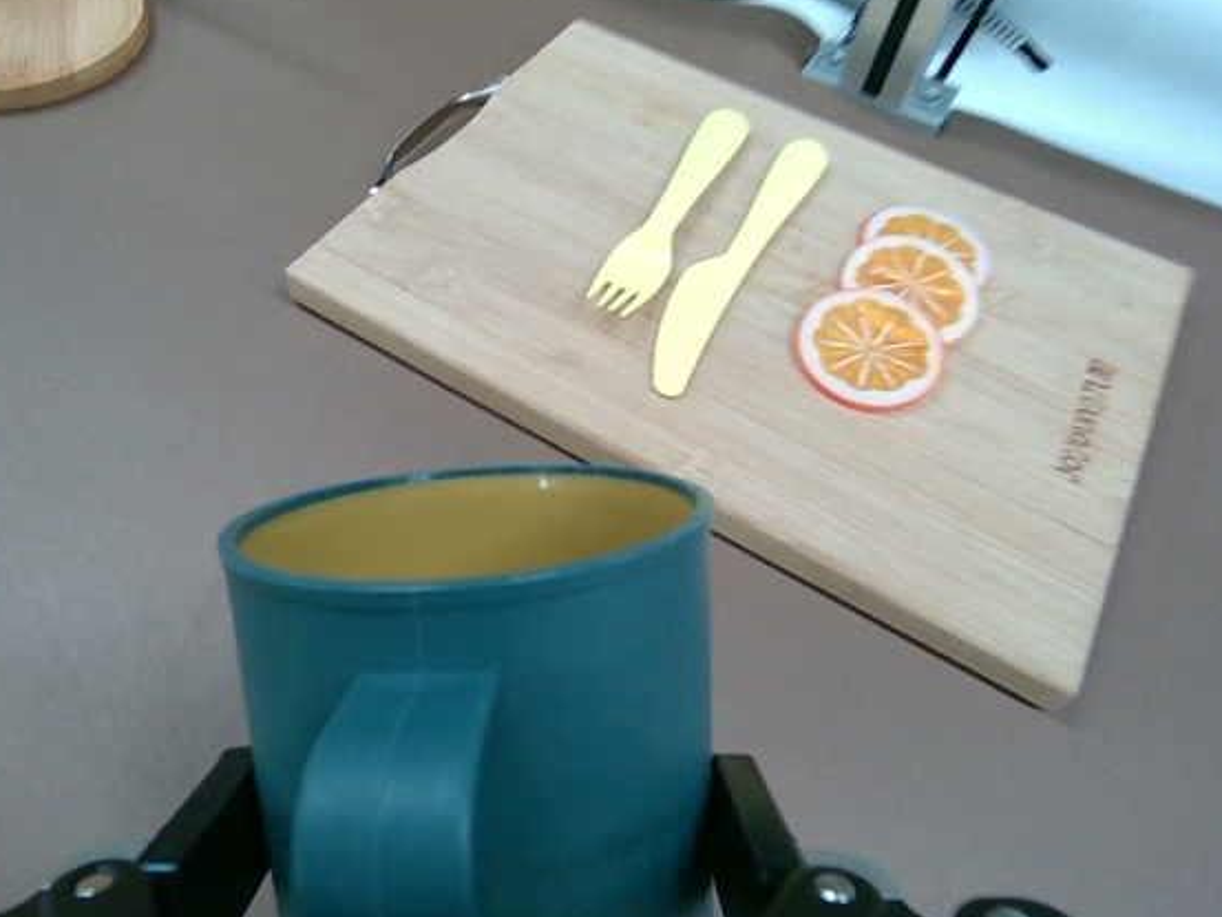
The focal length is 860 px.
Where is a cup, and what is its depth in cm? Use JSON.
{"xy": [476, 644], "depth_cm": 11.2}
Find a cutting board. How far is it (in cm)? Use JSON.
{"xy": [962, 513], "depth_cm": 30.8}
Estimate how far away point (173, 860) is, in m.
0.117
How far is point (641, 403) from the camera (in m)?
0.324
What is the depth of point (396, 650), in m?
0.112
